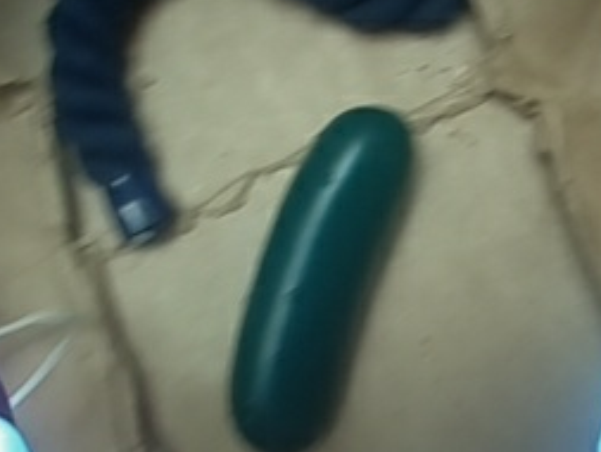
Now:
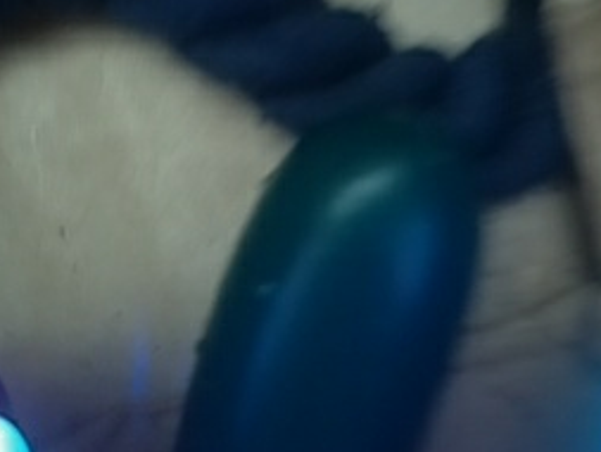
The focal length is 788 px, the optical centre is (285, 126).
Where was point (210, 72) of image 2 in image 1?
out of view
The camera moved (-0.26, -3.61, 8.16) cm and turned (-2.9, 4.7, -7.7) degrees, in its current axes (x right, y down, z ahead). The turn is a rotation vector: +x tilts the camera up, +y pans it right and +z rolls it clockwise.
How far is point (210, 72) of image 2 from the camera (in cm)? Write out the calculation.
Same point in image 1: out of view, so can't triangulate
Depth by eye ~ 8.8 cm
